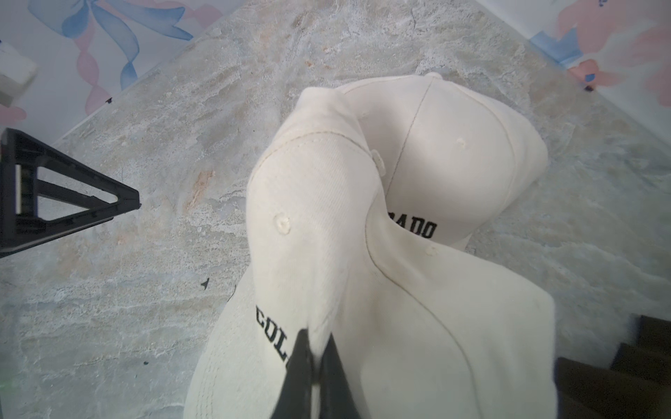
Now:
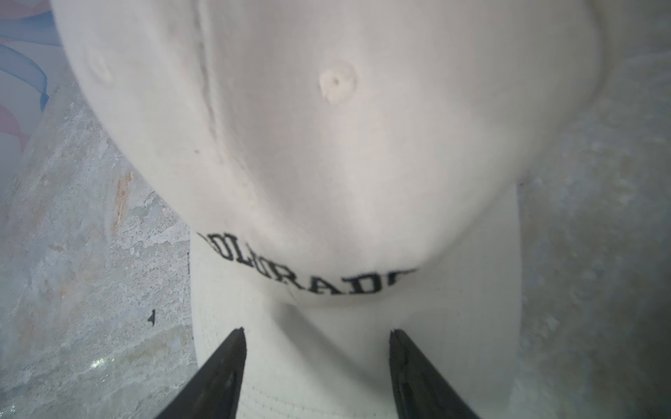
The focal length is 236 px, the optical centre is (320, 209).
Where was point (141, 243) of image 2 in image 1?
[208, 226]
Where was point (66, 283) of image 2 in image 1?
[126, 232]
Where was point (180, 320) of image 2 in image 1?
[229, 291]
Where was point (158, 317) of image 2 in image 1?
[210, 284]
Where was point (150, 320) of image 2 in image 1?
[203, 284]
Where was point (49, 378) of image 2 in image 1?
[86, 303]
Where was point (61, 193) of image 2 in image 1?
[138, 158]
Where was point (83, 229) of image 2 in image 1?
[155, 196]
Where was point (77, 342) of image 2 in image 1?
[125, 282]
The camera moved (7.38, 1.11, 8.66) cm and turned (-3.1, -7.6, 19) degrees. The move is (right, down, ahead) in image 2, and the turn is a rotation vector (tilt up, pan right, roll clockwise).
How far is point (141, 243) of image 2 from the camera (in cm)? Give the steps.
Same point in image 1: (208, 226)
Lens distortion: small
Without the rotation = (208, 226) rotated by (3.1, 7.6, -19) degrees = (253, 241)
Parallax in x = 253 - 141 = 112 px
Pixels from centre = 253 - 320 = -67 px
Depth = (focal length × move right - pixels from centre × move ahead) / parallax = (236 × 7.38 - (-67) × 8.66) / 112 = (1741.68 - (-580.22)) / 112 = 2321.9 / 112 = 20.7 cm
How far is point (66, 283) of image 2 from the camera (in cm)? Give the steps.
Same point in image 1: (126, 232)
Lens distortion: small
Without the rotation = (126, 232) rotated by (3.1, 7.6, -19) degrees = (188, 269)
Parallax in x = 188 - 66 = 122 px
Pixels from centre = 188 - 320 = -132 px
Depth = (focal length × move right - pixels from centre × move ahead) / parallax = (236 × 7.38 - (-132) × 8.66) / 122 = (1741.68 - (-1143.12)) / 122 = 2884.8 / 122 = 23.6 cm
